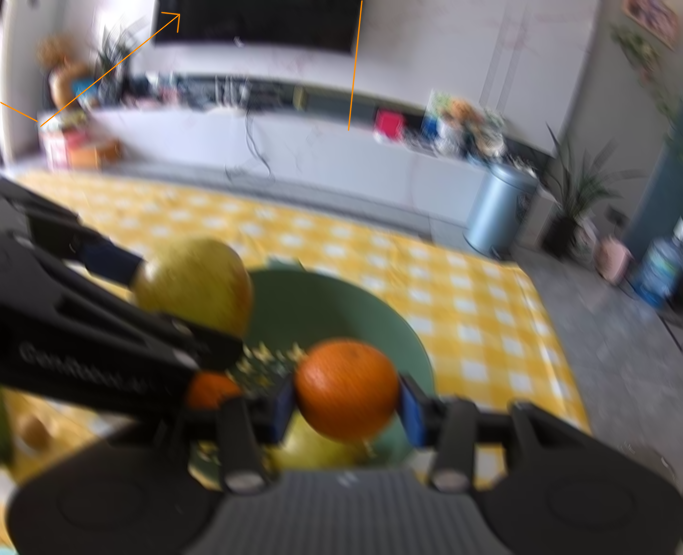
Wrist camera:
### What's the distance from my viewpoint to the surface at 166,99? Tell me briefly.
Estimated at 71.3 in.

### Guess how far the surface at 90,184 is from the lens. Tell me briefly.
Roughly 22.1 in.

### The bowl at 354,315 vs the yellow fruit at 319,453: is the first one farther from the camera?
yes

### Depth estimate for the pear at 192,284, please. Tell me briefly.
Somewhere near 5.6 in.

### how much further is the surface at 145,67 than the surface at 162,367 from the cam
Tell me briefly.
Approximately 64.5 in.

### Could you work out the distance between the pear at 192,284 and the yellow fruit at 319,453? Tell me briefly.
Approximately 4.9 in.

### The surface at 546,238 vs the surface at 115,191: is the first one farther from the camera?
yes

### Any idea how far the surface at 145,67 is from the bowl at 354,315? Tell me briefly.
My estimate is 93.6 in.

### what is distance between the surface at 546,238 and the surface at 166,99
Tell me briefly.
I get 95.5 in.

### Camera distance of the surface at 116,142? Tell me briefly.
Around 68.3 in.

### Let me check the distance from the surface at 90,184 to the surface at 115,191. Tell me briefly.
~3.7 in

